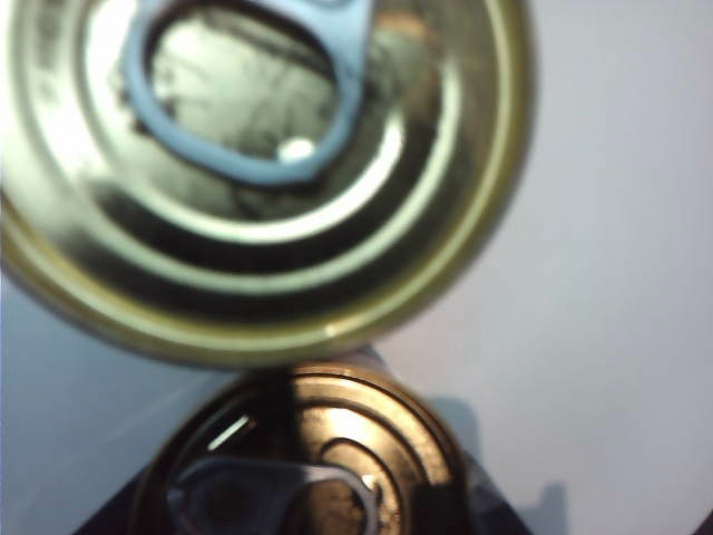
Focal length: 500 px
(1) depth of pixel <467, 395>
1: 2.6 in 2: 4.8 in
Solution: 2: 4.8 in
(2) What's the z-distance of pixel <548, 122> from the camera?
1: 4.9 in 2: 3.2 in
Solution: 1: 4.9 in
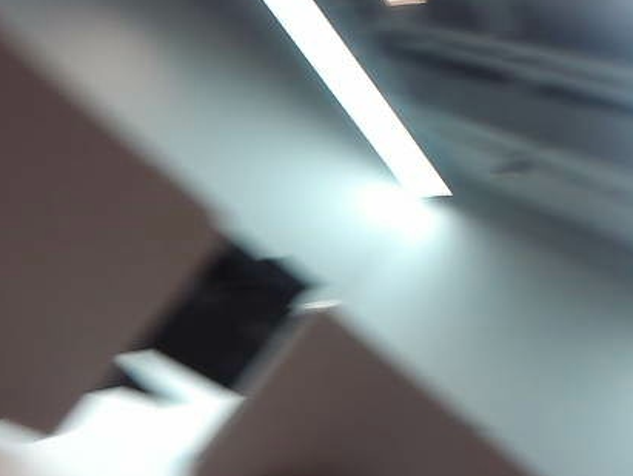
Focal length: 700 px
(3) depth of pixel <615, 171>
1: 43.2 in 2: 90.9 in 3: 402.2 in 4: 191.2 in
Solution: 4: 191.2 in
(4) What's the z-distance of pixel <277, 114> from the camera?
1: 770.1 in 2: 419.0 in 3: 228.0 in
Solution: 3: 228.0 in
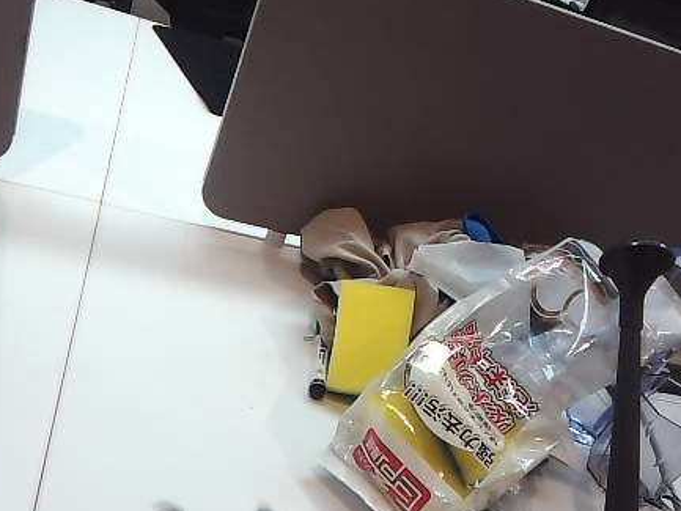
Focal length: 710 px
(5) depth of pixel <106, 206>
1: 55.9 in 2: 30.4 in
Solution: 2: 30.4 in
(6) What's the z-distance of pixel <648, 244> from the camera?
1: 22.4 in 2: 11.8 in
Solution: 1: 22.4 in
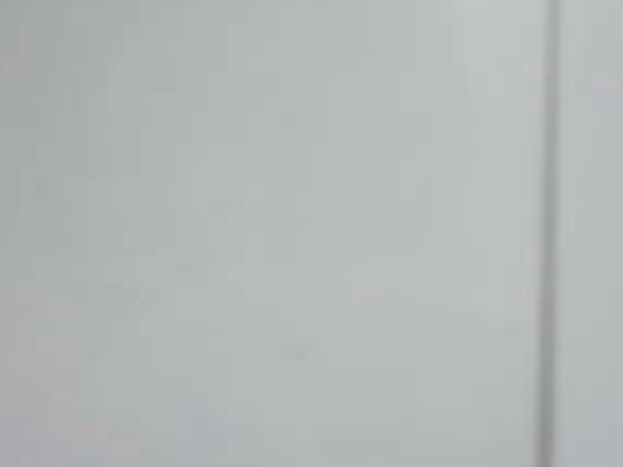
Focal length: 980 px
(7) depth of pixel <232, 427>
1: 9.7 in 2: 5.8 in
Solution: 1: 9.7 in
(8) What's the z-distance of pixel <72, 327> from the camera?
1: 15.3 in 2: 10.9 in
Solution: 2: 10.9 in
